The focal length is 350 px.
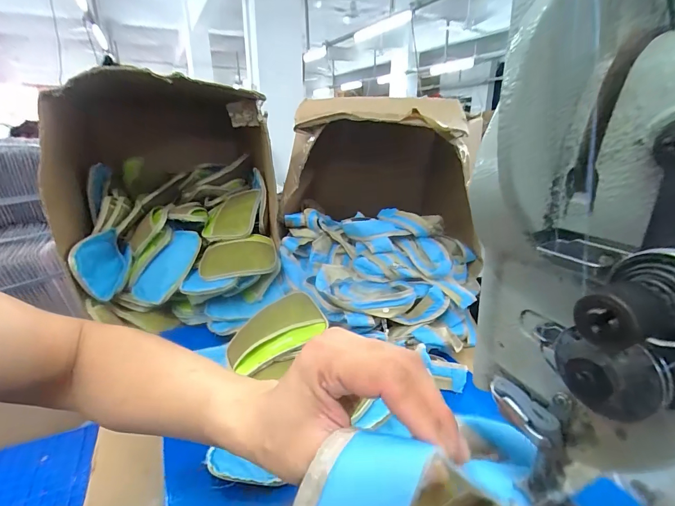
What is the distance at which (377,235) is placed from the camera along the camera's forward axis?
837 millimetres

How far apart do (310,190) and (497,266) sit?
1.329 meters

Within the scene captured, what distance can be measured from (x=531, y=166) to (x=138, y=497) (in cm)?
68.5

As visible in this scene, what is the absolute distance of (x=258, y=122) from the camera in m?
0.819

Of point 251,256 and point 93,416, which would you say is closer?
point 93,416

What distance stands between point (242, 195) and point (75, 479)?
0.805m

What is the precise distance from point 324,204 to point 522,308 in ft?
4.541

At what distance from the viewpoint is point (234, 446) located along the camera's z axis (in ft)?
0.754

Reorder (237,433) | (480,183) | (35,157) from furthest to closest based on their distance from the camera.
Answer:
(35,157)
(237,433)
(480,183)

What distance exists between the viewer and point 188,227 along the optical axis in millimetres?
901

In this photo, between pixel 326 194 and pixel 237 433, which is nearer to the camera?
pixel 237 433

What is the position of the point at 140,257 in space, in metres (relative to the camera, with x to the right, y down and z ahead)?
(-0.496, 0.011, 0.890)

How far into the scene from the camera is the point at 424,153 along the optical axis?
1.274m

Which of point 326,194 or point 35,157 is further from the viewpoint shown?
point 326,194

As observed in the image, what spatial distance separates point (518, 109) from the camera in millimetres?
101

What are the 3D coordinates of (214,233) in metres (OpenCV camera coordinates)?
(-0.313, -0.051, 0.901)

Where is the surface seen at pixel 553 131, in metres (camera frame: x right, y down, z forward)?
(0.067, -0.037, 0.109)

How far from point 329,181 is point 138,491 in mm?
1139

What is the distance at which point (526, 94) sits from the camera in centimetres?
10.0

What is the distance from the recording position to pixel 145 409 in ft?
0.914

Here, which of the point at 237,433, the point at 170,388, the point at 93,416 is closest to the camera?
the point at 237,433

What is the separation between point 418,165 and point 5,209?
1.328m

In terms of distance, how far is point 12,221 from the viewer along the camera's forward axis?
1.060 m
